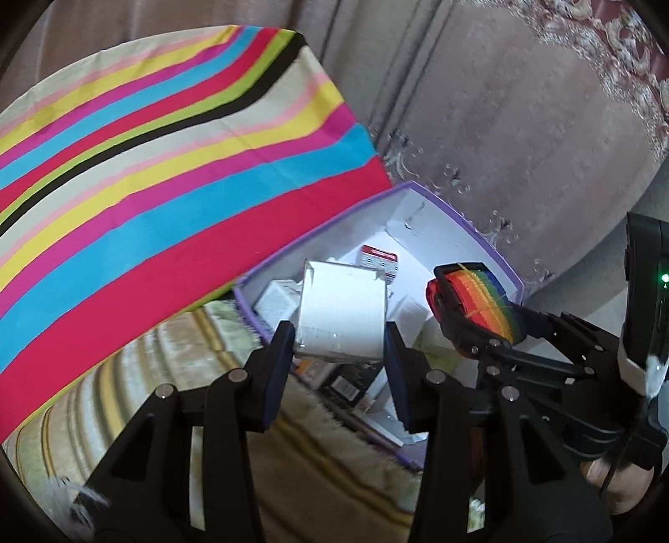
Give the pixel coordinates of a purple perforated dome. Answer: Not visible
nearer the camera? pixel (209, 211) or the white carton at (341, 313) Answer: white carton at (341, 313)
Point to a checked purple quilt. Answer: Not in this picture
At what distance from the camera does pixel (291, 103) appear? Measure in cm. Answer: 38.3
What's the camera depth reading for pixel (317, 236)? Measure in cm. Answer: 26.7
